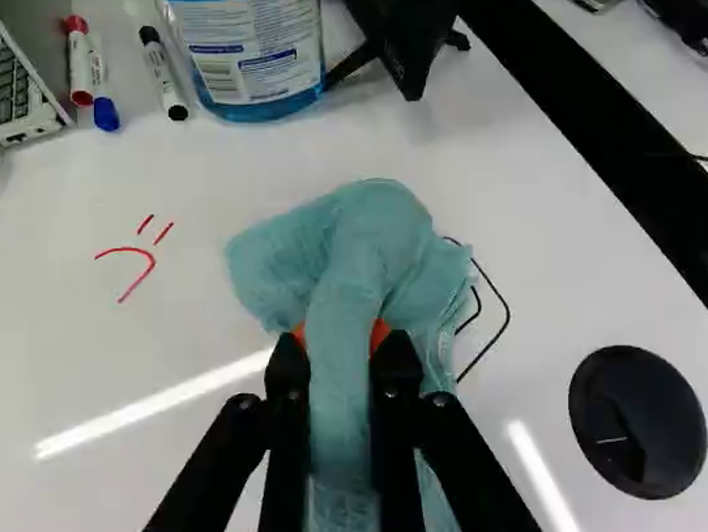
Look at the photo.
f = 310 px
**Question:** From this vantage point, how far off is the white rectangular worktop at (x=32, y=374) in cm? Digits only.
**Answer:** 20

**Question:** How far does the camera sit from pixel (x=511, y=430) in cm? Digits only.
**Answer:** 20

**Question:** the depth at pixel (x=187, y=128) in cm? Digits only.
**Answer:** 27

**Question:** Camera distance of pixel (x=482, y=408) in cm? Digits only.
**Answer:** 20

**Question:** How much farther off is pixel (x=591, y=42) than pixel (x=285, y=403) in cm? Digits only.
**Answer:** 20

